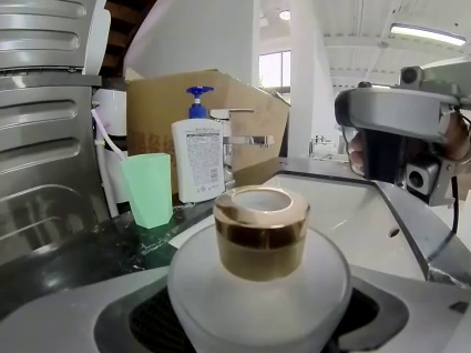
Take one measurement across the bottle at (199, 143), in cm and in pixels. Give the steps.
Physical size ≈ 8.5 cm
Opposite edges: (174, 145), (222, 143)
Size in the image = √((222 - 174)² + (145 - 143)²) = 48 px
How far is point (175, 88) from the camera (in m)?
0.426
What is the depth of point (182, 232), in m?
0.221
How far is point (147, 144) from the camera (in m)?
0.538
